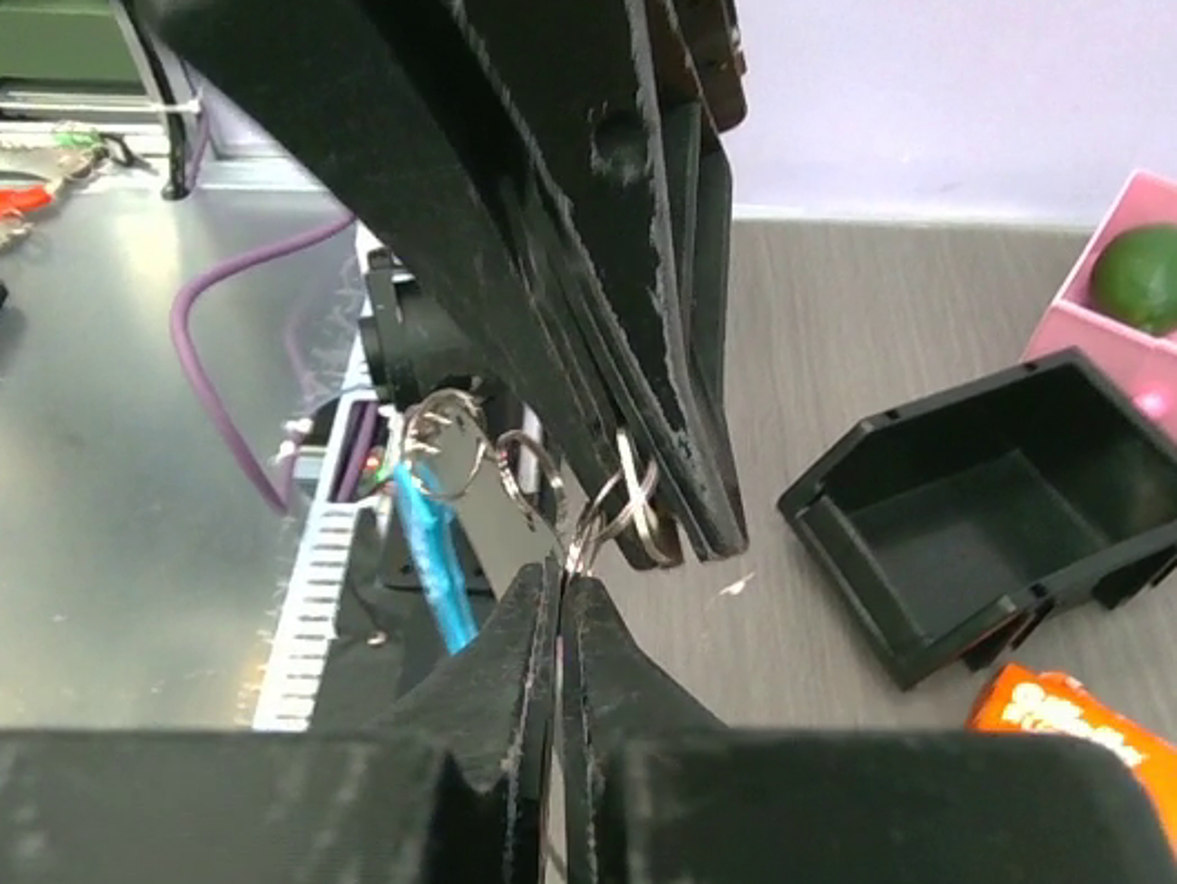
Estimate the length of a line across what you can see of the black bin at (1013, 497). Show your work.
Real size: about 17.8 cm
Edge pixels: (855, 606), (1139, 414)
Size in pixels = sqrt((1139 - 855)^2 + (606 - 414)^2) = 343 px
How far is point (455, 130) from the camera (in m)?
0.107
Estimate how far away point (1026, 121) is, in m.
0.659
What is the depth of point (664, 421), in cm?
14.0
